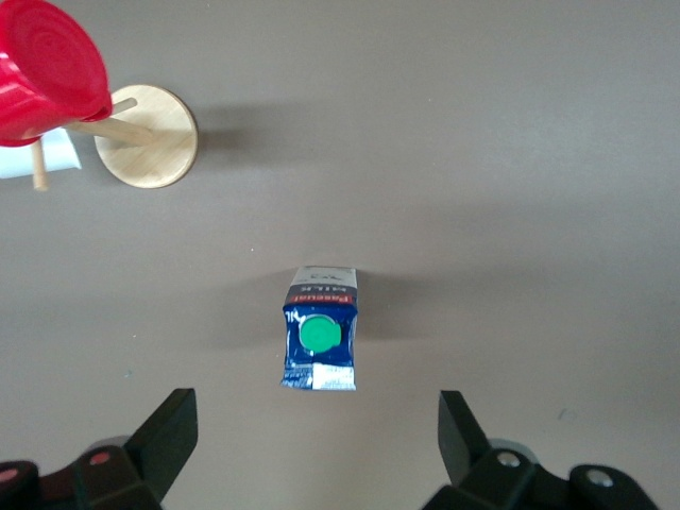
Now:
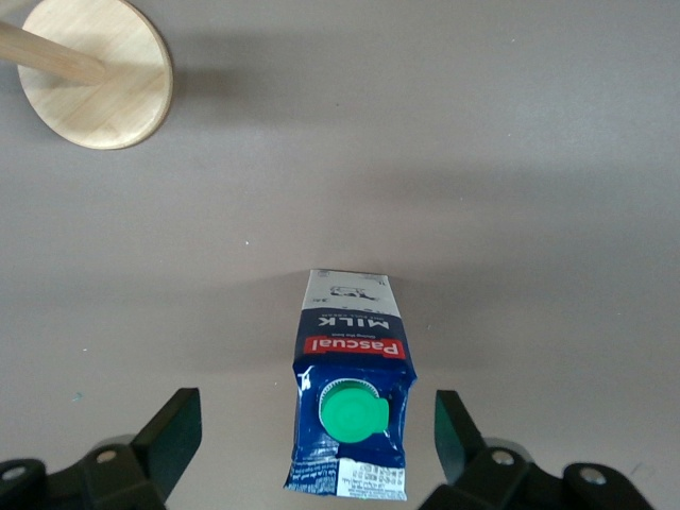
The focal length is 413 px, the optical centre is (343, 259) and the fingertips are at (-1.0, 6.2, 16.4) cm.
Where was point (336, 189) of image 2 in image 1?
[314, 208]
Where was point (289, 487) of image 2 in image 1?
[283, 383]
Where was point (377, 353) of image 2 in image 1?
[335, 301]
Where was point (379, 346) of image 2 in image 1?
[336, 298]
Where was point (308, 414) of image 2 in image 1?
[293, 337]
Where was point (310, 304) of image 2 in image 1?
[296, 282]
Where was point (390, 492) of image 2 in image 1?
[345, 384]
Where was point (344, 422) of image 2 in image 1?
[314, 339]
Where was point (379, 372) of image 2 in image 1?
[336, 311]
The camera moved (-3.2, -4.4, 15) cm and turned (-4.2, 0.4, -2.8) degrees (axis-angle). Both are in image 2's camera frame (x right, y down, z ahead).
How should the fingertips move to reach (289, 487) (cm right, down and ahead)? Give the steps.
In image 1: (283, 383)
Lens distortion: small
With the camera's turn undone = (283, 383) rotated by (4.2, -0.4, 2.8) degrees = (276, 348)
Disparity in y = 348 - 487 = -139 px
Pixels from centre = 348 - 259 = 89 px
Depth = (focal length · move down - pixels from centre · move ahead) / disparity = (413 · (-4.4) - 89 · 15) / (-139) = (-1817.2 - 1335) / (-139) = -3152.2 / (-139) = 22.7 cm
Right of the camera = (x - centre x) · depth / focal length = (289 - 343) · 22.7 / 413 = -3.0 cm
Down from the camera = (y - centre y) · depth / focal length = (487 - 259) · 22.7 / 413 = 12.5 cm
From the fingertips = (right, down, depth) - fingertips = (-3.0, 12.5, 22.7) - (-1.0, 6.2, 16.4) = (-2.0, 6.3, 6.3) cm
Between the fingers? no
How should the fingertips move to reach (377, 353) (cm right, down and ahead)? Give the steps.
In image 1: (335, 301)
Lens distortion: small
With the camera's turn undone = (335, 301) rotated by (4.2, -0.4, 2.8) degrees = (331, 270)
Disparity in y = 270 - 353 = -83 px
Pixels from centre = 270 - 259 = 11 px
Depth = (focal length · move down - pixels from centre · move ahead) / disparity = (413 · (-4.4) - 11 · 15) / (-83) = (-1817.2 - 165) / (-83) = -1982.2 / (-83) = 23.9 cm
Right of the camera = (x - centre x) · depth / focal length = (377 - 343) · 23.9 / 413 = 2.0 cm
Down from the camera = (y - centre y) · depth / focal length = (353 - 259) · 23.9 / 413 = 5.4 cm
From the fingertips = (right, down, depth) - fingertips = (2.0, 5.4, 23.9) - (-1.0, 6.2, 16.4) = (3.0, -0.8, 7.5) cm
Between the fingers? no
